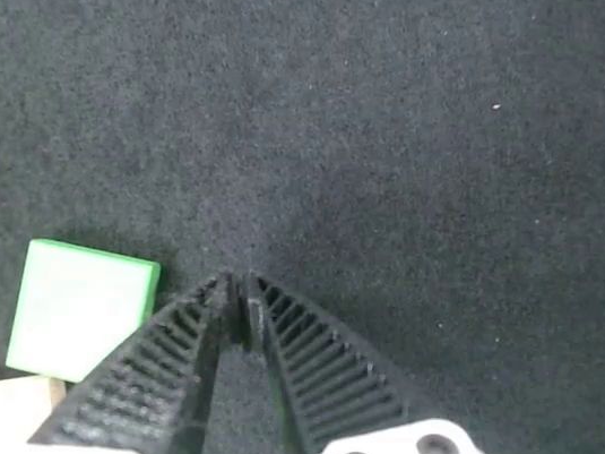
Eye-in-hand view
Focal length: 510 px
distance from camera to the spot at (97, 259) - 136 mm
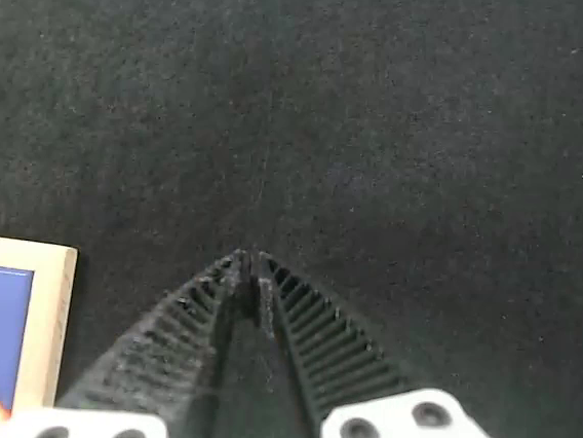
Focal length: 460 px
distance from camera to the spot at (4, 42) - 177 mm
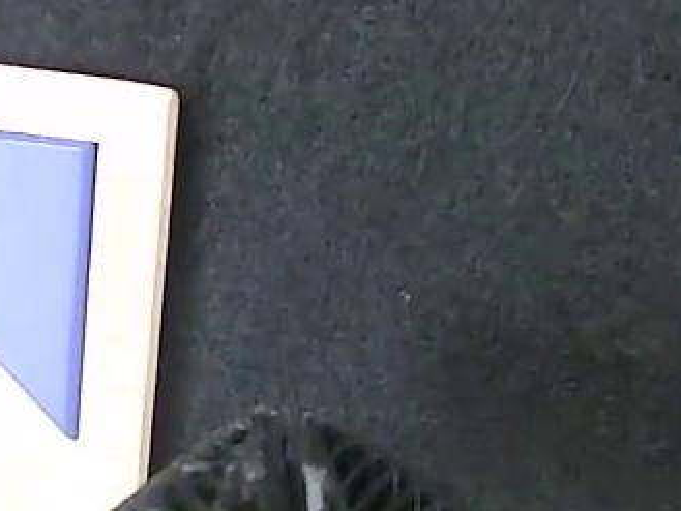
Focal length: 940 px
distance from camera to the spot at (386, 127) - 154 mm
